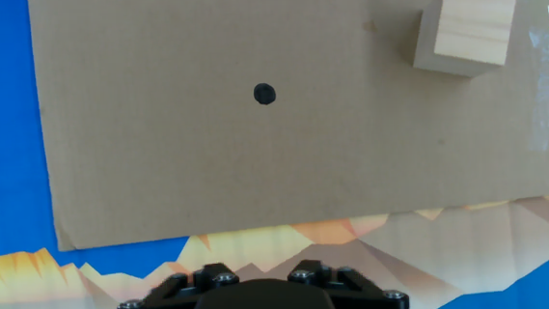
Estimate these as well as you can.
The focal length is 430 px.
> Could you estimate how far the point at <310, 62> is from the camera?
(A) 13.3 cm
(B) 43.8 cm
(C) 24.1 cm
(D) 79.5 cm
(B) 43.8 cm
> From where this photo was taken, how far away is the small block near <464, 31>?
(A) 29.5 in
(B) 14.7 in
(B) 14.7 in
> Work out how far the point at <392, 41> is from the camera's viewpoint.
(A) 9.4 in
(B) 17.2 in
(B) 17.2 in
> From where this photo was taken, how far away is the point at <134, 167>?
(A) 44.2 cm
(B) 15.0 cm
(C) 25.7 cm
(A) 44.2 cm
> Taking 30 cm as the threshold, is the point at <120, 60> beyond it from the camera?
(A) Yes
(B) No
(A) Yes
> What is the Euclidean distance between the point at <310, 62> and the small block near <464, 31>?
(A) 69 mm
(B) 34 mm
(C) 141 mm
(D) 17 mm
(C) 141 mm
